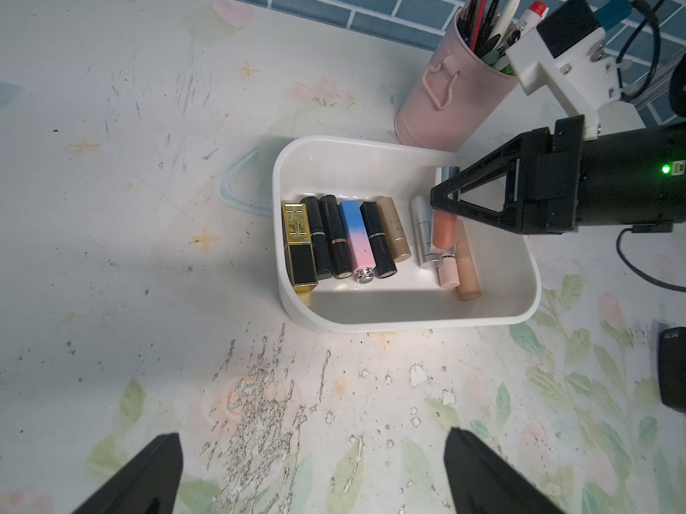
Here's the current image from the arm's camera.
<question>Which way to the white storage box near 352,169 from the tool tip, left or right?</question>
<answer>right</answer>
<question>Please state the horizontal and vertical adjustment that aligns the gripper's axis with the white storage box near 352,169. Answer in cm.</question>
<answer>4.1 to the right, 3.9 up</answer>
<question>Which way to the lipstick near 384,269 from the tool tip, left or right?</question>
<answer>right</answer>
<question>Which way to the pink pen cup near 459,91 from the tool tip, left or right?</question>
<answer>right</answer>
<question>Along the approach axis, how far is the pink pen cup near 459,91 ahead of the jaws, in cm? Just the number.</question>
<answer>28.4</answer>
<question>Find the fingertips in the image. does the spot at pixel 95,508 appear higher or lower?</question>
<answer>lower</answer>
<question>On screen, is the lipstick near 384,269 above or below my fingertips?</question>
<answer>above</answer>
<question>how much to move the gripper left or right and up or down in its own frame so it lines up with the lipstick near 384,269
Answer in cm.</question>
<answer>7.1 to the right, 4.3 down</answer>
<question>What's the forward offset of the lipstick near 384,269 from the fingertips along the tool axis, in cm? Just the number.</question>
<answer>19.7</answer>
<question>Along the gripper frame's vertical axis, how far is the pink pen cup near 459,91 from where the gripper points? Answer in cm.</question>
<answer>10.6 up</answer>
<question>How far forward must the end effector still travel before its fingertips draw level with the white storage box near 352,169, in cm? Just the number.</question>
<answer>24.9</answer>
